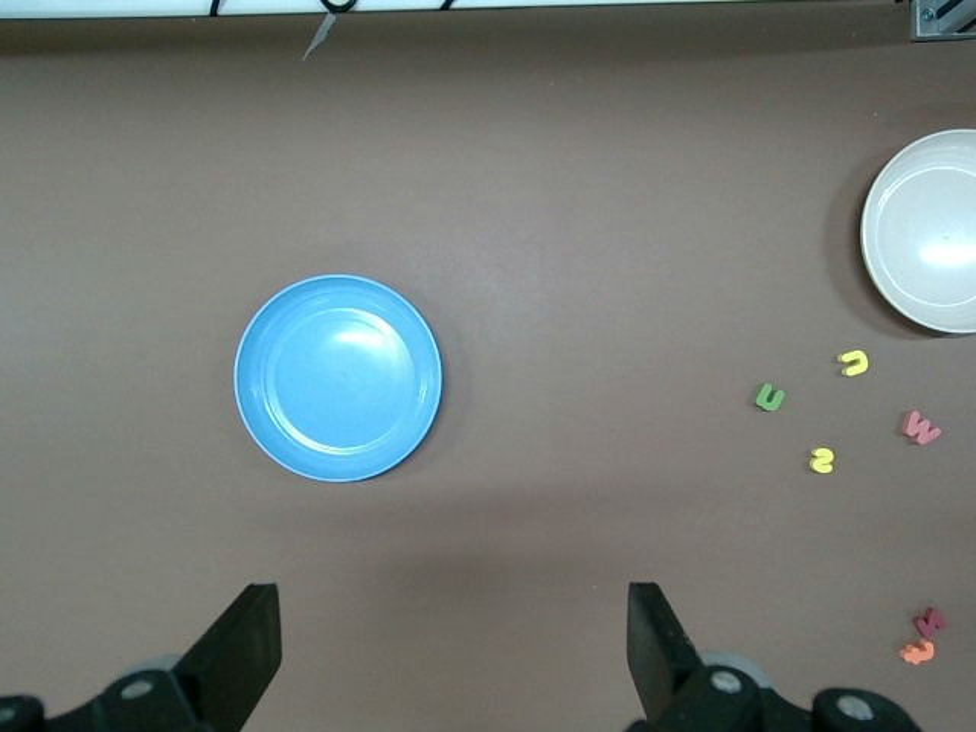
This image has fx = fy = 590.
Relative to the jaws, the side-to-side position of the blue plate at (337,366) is 142 millimetres to the left.
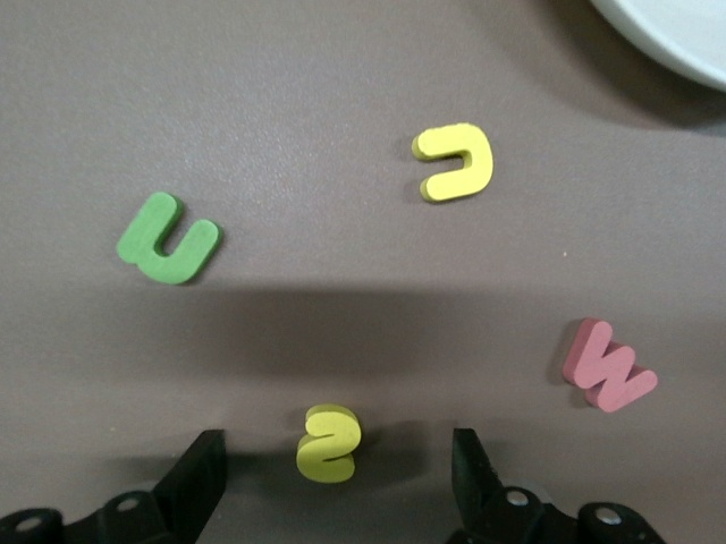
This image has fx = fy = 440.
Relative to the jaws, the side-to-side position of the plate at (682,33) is 118 millimetres to the right.
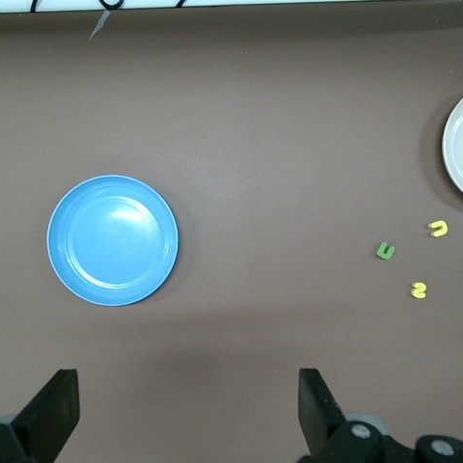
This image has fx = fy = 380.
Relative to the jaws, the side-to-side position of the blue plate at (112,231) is 146 millimetres to the left.
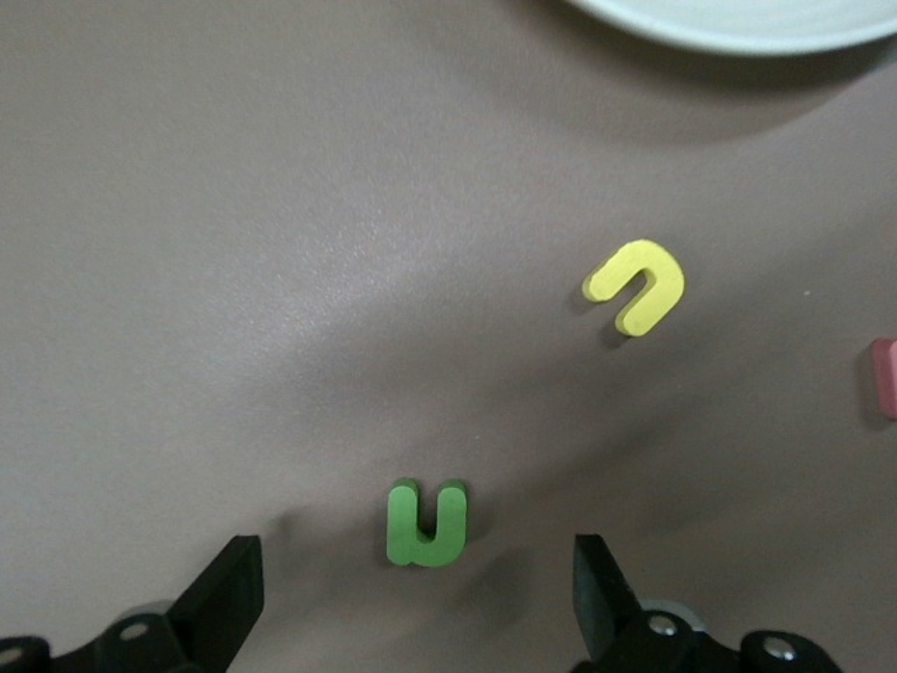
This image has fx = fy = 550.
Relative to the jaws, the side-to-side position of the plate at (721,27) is 82 millimetres to the right.
